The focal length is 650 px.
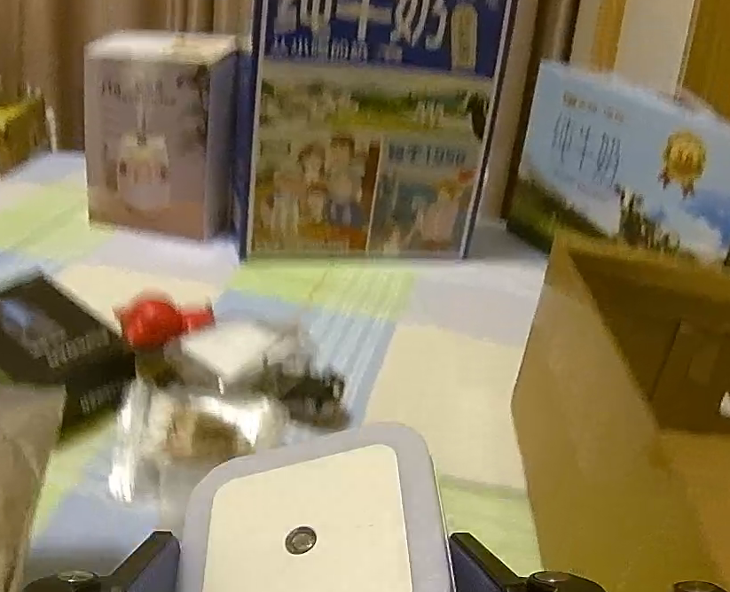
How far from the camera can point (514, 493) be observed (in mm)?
376

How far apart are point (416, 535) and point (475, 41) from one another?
20.18 inches

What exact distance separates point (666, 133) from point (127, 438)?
0.511 meters

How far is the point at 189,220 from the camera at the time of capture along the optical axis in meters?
0.607

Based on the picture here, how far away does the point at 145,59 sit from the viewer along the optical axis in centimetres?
54.2

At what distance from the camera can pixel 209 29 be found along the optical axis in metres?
1.469

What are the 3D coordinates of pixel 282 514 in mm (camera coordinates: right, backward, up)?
(-17, -133, -45)

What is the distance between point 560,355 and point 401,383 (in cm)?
13.8

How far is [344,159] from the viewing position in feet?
1.872

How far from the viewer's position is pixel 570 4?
4.388 ft

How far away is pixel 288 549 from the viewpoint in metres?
0.125

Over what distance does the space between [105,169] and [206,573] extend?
0.550 metres

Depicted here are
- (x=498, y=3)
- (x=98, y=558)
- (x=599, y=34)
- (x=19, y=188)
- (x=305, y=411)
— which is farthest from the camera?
(x=599, y=34)

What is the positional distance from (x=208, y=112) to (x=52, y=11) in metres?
1.298

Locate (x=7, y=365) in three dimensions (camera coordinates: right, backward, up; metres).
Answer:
(-0.209, -0.350, -0.036)

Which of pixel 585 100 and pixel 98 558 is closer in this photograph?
pixel 98 558

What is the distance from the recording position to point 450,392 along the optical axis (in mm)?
458

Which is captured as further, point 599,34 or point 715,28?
point 599,34

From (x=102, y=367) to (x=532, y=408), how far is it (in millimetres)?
262

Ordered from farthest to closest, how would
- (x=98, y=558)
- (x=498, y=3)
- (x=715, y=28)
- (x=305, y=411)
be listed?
(x=715, y=28)
(x=498, y=3)
(x=305, y=411)
(x=98, y=558)

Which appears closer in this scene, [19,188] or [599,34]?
[19,188]

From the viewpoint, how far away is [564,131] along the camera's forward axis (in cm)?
65.3

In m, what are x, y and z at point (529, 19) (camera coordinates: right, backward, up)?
(0.368, -1.353, 0.615)
